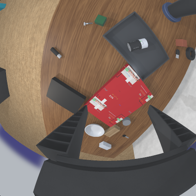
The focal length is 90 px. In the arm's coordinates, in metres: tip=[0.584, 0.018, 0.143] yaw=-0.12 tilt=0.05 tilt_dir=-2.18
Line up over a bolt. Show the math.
Bolt: pixel (87, 23)
Spot straight below the gripper: (113, 75)
Offset right in the image ≈ -0.086 m
Offset up in the image ≈ 0.191 m
Image right, in the arm's axes = (cos(yaw), sin(yaw)) = (cos(-0.12), sin(-0.12)) = (0.993, -0.120)
Image up, in the arm's axes = (-sin(yaw), cos(yaw)) = (0.120, 0.993)
Move = offset right × image right + offset up × image up = -0.086 × (0.993, -0.120) + 0.191 × (0.120, 0.993) = (-0.062, 0.200) m
Target = tip + move = (0.584, 0.018) + (-0.062, 0.200) = (0.522, 0.218) m
Length of the move = √((-0.062)² + 0.200²) = 0.209 m
Already lined up (within 0.02 m)? 0.209 ≥ 0.02, so no
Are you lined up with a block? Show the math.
Block: pixel (100, 20)
Spot straight below the gripper: (113, 75)
Offset right in the image ≈ -0.040 m
Offset up in the image ≈ 0.192 m
Image right, in the arm's axes = (cos(yaw), sin(yaw)) = (cos(-0.12), sin(-0.12)) = (0.993, -0.120)
Image up, in the arm's axes = (-sin(yaw), cos(yaw)) = (0.120, 0.993)
Move = offset right × image right + offset up × image up = -0.040 × (0.993, -0.120) + 0.192 × (0.120, 0.993) = (-0.017, 0.195) m
Target = tip + move = (0.584, 0.018) + (-0.017, 0.195) = (0.567, 0.213) m
Length of the move = √((-0.017)² + 0.195²) = 0.196 m
Lined up (within 0.02 m)? 0.196 ≥ 0.02, so no
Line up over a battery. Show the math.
Battery: pixel (137, 44)
Spot straight below the gripper: (113, 75)
Offset right in the image ≈ 0.072 m
Offset up in the image ≈ 0.115 m
Image right, in the arm's axes = (cos(yaw), sin(yaw)) = (cos(-0.12), sin(-0.12)) = (0.993, -0.120)
Image up, in the arm's axes = (-sin(yaw), cos(yaw)) = (0.120, 0.993)
Move = offset right × image right + offset up × image up = 0.072 × (0.993, -0.120) + 0.115 × (0.120, 0.993) = (0.085, 0.106) m
Target = tip + move = (0.584, 0.018) + (0.085, 0.106) = (0.669, 0.124) m
Length of the move = √(0.085² + 0.106²) = 0.136 m
Already lined up (within 0.02 m)? 0.136 ≥ 0.02, so no
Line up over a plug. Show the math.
Plug: pixel (56, 52)
Spot straight below the gripper: (113, 75)
Offset right in the image ≈ -0.206 m
Offset up in the image ≈ 0.100 m
Image right, in the arm's axes = (cos(yaw), sin(yaw)) = (cos(-0.12), sin(-0.12)) = (0.993, -0.120)
Image up, in the arm's axes = (-sin(yaw), cos(yaw)) = (0.120, 0.993)
Move = offset right × image right + offset up × image up = -0.206 × (0.993, -0.120) + 0.100 × (0.120, 0.993) = (-0.193, 0.124) m
Target = tip + move = (0.584, 0.018) + (-0.193, 0.124) = (0.391, 0.142) m
Length of the move = √((-0.193)² + 0.124²) = 0.229 m
Already lined up (within 0.02 m)? 0.229 ≥ 0.02, so no
